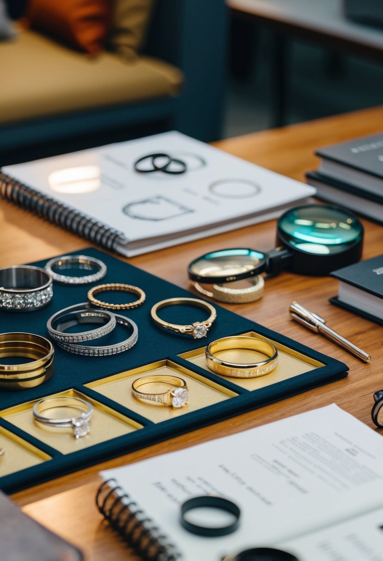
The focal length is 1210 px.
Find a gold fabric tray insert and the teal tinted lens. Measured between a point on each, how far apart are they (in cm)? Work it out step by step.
Gold fabric tray insert: at (151, 408), depth: about 32.0 cm
Teal tinted lens: at (320, 229), depth: about 40.8 cm
Difference in the image plane: about 7.4 cm
Depth difference = 40.8 - 32.0 = 8.8 cm
Distance = sqrt(difference in the image plane^2 + depth difference^2) = sqrt(7.4^2 + 8.8^2) = 11.5 cm
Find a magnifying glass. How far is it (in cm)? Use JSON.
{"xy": [294, 249], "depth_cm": 39.8}
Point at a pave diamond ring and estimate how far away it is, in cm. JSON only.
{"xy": [106, 347], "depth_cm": 33.9}
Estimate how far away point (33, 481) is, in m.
0.29
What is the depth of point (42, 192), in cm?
44.4
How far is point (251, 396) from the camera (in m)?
0.32
